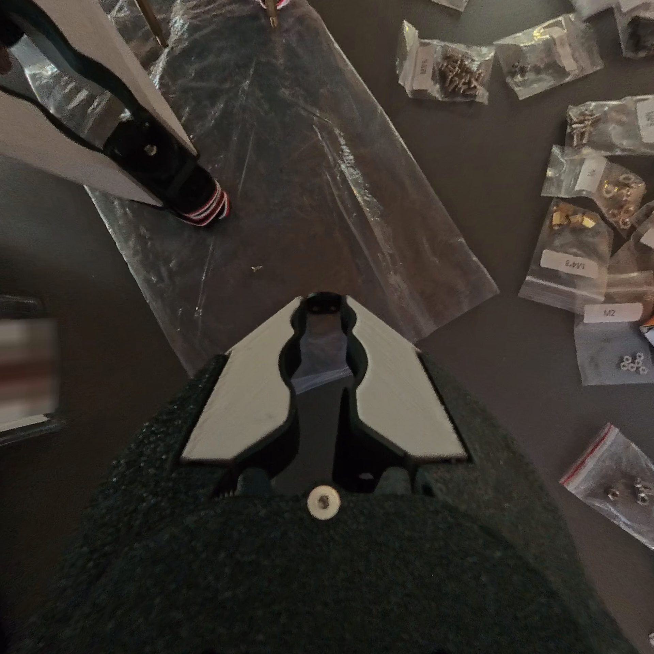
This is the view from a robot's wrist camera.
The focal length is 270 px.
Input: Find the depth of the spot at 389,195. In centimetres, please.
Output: 16.3 centimetres
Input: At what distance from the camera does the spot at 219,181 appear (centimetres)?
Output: 16.4 centimetres
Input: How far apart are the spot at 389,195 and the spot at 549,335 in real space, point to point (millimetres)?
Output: 122 millimetres
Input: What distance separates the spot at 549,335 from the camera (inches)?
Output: 6.1 inches
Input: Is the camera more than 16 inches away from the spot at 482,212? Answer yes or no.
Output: no
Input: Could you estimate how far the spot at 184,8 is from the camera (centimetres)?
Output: 17.6 centimetres
